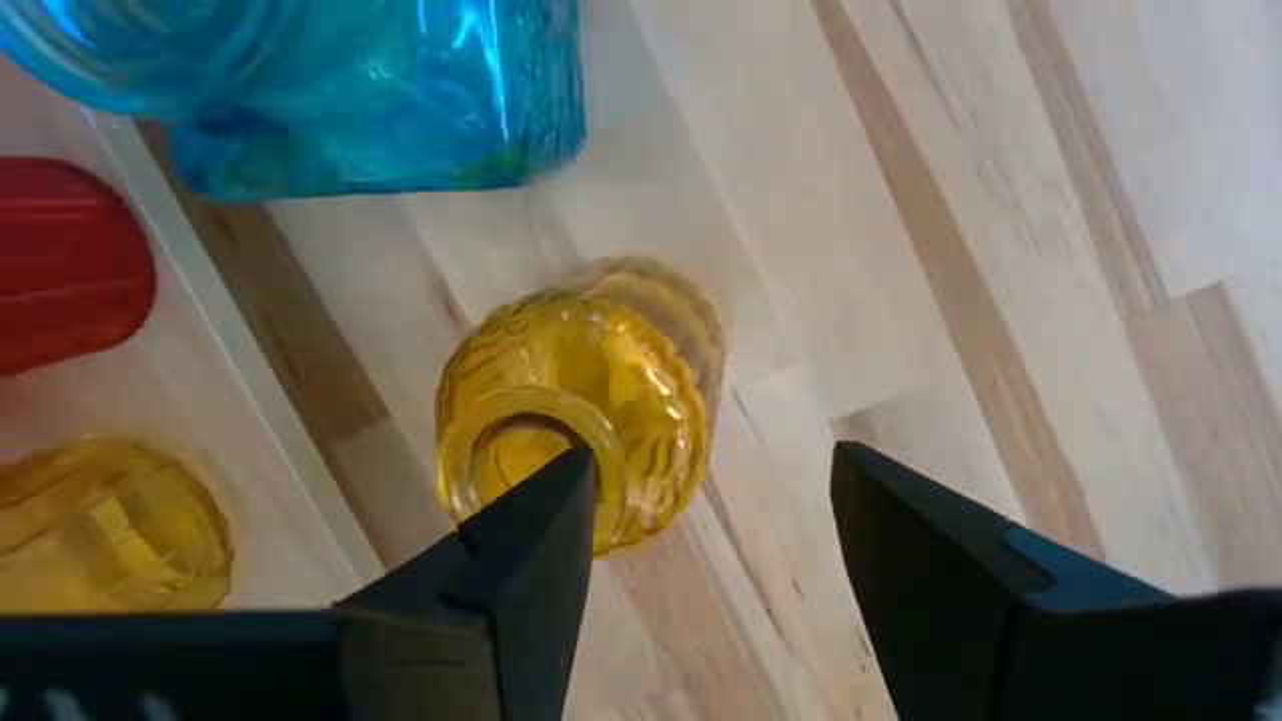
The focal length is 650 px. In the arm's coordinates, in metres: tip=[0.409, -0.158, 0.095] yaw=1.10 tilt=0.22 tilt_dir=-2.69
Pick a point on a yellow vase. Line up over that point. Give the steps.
Yellow vase: at (599, 409)
Going straight down, the gripper lands at: (743, 350)
Offset right in the picture ≈ -0.024 m
Offset up in the picture ≈ 0.005 m (as if seen from straight overhead; perspective puts the point's pixel below the landing spot)
Picture right, in the arm's axes = (cos(yaw), sin(yaw)) = (cos(1.10), sin(1.10)) = (0.454, 0.891)
Picture up, in the arm's axes = (-sin(yaw), cos(yaw)) = (-0.891, 0.454)
Move = offset right * picture right + offset up * picture up = -0.024 * (0.454, 0.891) + 0.005 * (-0.891, 0.454) = (-0.015, -0.019) m
Goal = tip + move = (0.409, -0.158) + (-0.015, -0.019) = (0.394, -0.177) m
Distance to move = sqrt((-0.015)^2 + (-0.019)^2) = 0.024 m
Already lined up (within 0.02 m)? 0.024 >= 0.02, so no
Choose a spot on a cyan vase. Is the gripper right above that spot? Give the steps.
Cyan vase: at (381, 91)
Going straight down, the gripper lands at: (743, 350)
Offset right in the picture ≈ -0.048 m
Offset up in the picture ≈ 0.059 m
Picture right, in the arm's axes = (cos(yaw), sin(yaw)) = (cos(1.10), sin(1.10)) = (0.454, 0.891)
Picture up, in the arm's axes = (-sin(yaw), cos(yaw)) = (-0.891, 0.454)
Move = offset right * picture right + offset up * picture up = -0.048 * (0.454, 0.891) + 0.059 * (-0.891, 0.454) = (-0.074, -0.016) m
Goal = tip + move = (0.409, -0.158) + (-0.074, -0.016) = (0.335, -0.174) m
Distance to move = sqrt((-0.074)^2 + (-0.016)^2) = 0.076 m
Lined up (within 0.02 m)? 0.076 >= 0.02, so no
